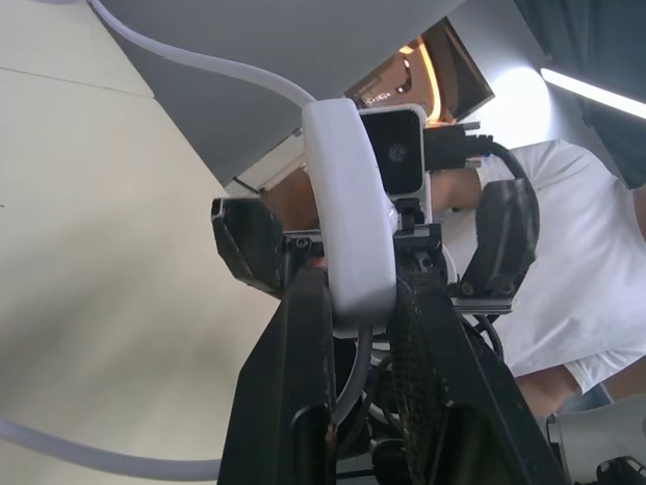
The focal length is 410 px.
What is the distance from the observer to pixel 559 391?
2.618 ft

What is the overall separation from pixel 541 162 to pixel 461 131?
71.3 cm

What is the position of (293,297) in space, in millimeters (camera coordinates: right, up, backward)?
(-6, -11, -79)

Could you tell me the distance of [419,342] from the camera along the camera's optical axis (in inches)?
2.77

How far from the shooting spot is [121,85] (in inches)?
20.34

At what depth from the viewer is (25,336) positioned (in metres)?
0.224

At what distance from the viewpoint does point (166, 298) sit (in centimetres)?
34.6

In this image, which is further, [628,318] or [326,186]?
[628,318]

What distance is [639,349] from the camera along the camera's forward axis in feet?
2.537

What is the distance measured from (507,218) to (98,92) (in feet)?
1.564

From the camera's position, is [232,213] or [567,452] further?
[567,452]

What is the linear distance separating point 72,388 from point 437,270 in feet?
0.695

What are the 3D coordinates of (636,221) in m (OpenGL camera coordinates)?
(0.591, 0.040, -0.765)

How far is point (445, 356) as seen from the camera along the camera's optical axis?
64 millimetres

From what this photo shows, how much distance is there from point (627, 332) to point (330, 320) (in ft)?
2.987

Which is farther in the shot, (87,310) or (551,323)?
(551,323)

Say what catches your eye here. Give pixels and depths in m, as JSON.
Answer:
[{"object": "small white oblong plastic switch", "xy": [347, 188], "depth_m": 0.089}]

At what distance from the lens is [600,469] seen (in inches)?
10.80
